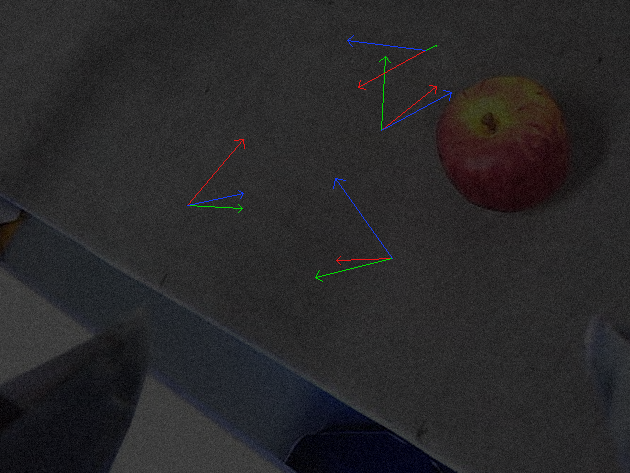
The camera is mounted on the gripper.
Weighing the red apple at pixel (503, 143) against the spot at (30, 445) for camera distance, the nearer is the spot at (30, 445).
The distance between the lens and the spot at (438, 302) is 38cm.
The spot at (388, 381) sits 37cm from the camera.
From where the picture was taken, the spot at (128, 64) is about 58cm away.
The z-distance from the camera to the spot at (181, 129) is 52cm.
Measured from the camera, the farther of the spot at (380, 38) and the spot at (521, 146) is the spot at (380, 38).
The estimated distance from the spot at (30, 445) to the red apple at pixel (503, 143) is 28cm.
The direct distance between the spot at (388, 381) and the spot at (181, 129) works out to 27cm.
